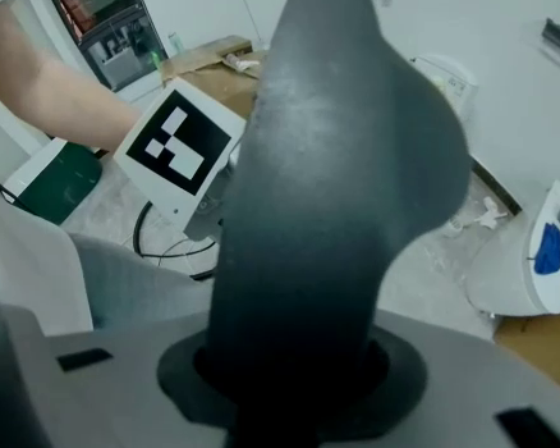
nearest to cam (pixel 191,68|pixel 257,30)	Pixel 191,68.
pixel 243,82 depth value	90 cm.
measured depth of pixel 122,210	129 cm.
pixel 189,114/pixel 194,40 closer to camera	Pixel 189,114.
